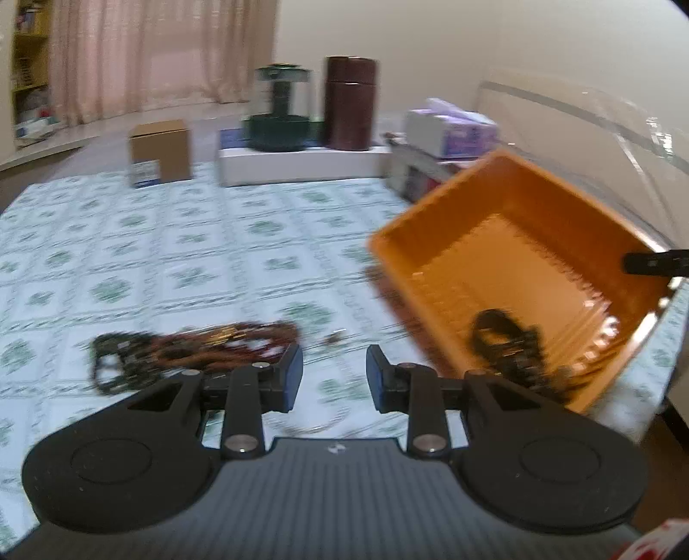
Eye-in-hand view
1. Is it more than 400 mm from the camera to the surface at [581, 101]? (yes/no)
yes
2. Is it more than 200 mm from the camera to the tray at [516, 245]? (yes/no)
yes
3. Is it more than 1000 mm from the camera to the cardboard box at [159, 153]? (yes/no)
no
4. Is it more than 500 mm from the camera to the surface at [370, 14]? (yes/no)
yes
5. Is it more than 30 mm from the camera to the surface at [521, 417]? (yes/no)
yes
